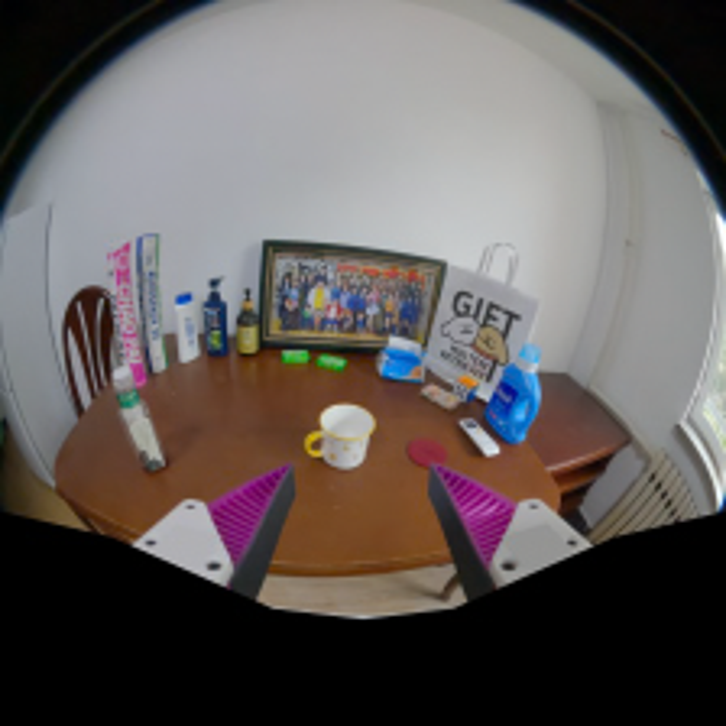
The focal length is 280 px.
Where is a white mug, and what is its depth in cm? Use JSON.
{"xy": [338, 419], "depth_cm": 52.7}
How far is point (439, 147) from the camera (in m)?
0.74
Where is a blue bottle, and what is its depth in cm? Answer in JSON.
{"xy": [513, 406], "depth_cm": 61.7}
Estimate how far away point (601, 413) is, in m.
0.95
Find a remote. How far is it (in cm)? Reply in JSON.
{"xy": [474, 432], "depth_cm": 62.6}
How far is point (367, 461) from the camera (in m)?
0.53
